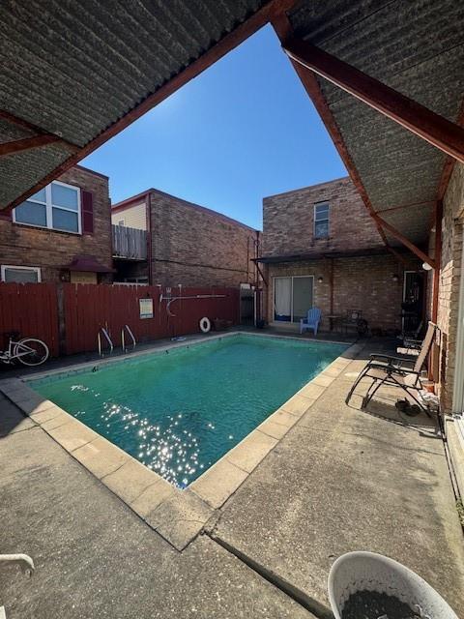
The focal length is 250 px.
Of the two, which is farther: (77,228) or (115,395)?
(77,228)

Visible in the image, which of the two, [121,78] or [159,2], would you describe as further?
[121,78]

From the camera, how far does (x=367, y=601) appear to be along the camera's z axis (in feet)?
3.62

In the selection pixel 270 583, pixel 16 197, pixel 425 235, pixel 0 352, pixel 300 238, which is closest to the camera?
pixel 270 583

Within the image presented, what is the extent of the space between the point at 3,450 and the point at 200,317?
327 inches

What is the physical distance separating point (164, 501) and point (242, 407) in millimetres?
2506

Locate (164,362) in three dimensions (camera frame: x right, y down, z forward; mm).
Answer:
(-1844, 1446, 6984)

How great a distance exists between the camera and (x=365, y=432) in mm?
2902

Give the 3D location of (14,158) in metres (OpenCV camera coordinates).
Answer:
(-2.76, -1.92, 3.23)

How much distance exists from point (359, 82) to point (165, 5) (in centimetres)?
120

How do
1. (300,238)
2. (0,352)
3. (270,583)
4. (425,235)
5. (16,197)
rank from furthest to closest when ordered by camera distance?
(300,238) > (425,235) > (0,352) > (16,197) > (270,583)

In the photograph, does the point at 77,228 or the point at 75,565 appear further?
the point at 77,228

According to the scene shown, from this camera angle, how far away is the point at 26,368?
575cm

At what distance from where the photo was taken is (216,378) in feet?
19.0

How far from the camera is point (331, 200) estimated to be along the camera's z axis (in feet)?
34.6

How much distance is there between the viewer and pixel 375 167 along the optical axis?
3.11m

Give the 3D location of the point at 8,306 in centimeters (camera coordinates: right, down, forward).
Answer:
(-511, -8, 582)

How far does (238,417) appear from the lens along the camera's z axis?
13.2ft

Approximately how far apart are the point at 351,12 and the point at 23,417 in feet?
16.3

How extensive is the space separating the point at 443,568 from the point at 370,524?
0.38m

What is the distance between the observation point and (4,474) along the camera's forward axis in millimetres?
2279

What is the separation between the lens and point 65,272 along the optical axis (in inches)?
352

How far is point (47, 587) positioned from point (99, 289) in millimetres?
7018
